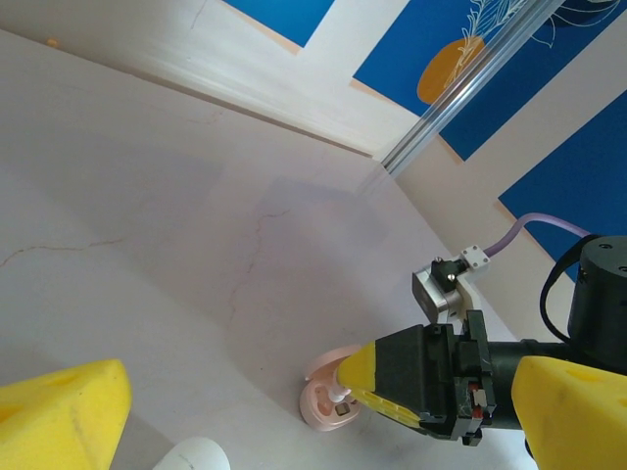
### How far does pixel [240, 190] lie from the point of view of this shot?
around 46.3 cm

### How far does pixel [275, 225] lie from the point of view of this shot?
around 45.8 cm

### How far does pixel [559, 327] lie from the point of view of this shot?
around 69.0 cm

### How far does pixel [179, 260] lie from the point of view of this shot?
around 33.2 cm

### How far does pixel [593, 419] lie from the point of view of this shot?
around 6.8 cm

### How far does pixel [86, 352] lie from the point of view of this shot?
around 23.6 cm

